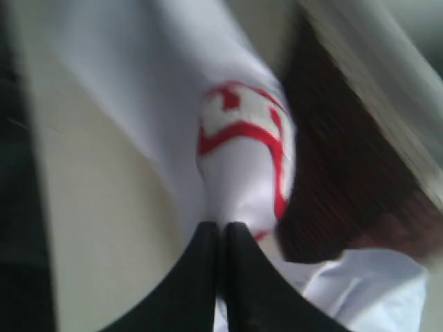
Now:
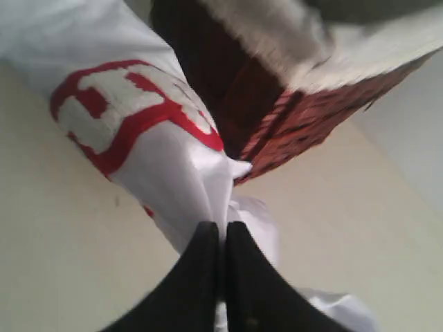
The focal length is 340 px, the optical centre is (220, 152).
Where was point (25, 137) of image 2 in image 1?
[150, 184]
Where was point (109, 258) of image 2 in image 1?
hidden
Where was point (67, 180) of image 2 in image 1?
[173, 230]
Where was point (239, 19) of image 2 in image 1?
[386, 139]
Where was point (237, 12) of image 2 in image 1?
[386, 132]
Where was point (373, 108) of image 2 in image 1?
out of view
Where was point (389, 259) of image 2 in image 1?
out of view
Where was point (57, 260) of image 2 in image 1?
hidden
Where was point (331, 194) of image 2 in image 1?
[428, 328]
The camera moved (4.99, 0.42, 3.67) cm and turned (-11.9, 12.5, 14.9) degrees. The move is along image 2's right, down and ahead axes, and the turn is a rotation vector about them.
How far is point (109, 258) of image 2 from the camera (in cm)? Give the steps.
Same point in image 1: hidden, so can't triangulate
Depth ≈ 47.1 cm
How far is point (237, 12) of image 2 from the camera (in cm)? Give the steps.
Same point in image 1: (386, 132)
Lens distortion: small
With the camera's turn undone = (386, 132) rotated by (11.9, -12.5, -14.9) degrees = (288, 32)
Disparity in x = 288 - 237 = 51 px
Pixels from centre = 288 - 220 = 68 px
Depth = (focal length * move right - pixels from centre * move ahead) / disparity = (340 * 4.99 - 68 * 3.67) / 51 = (1696.6 - 249.56) / 51 = 1447.04 / 51 = 28.4 cm
